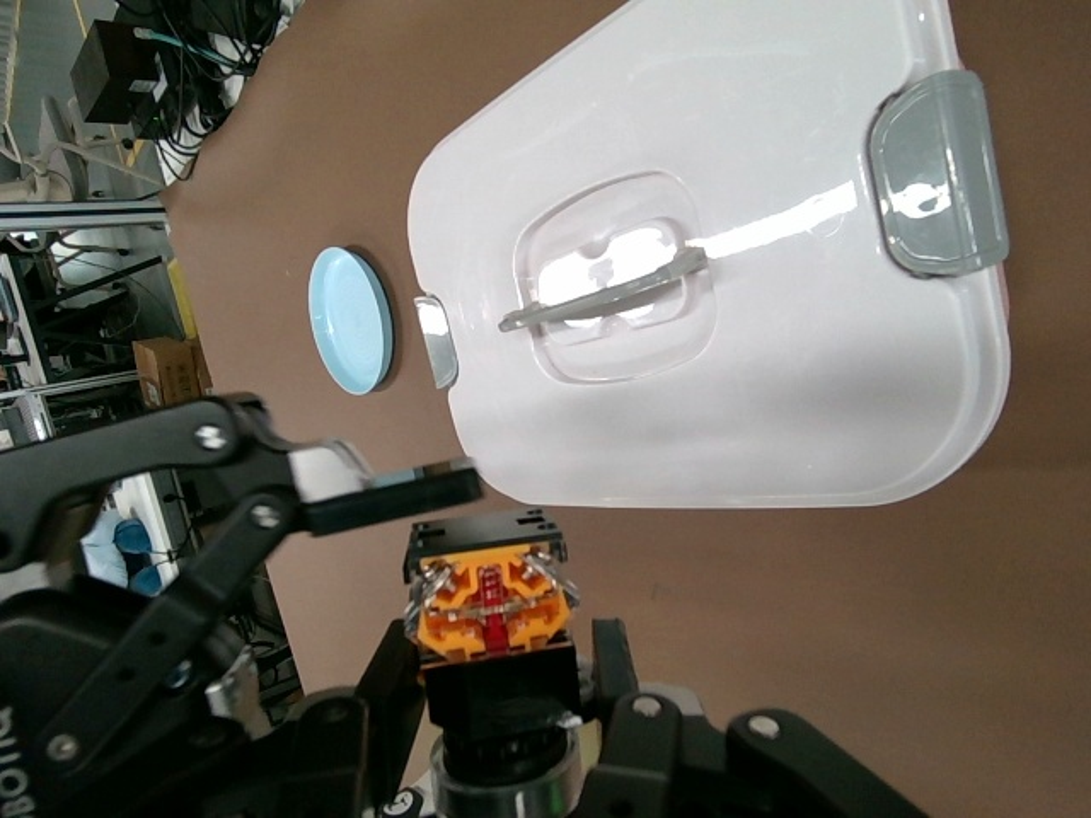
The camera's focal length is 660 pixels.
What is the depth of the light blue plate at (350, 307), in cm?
82.4
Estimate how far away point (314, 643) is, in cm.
128.2
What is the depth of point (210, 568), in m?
0.133
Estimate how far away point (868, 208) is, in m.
0.239
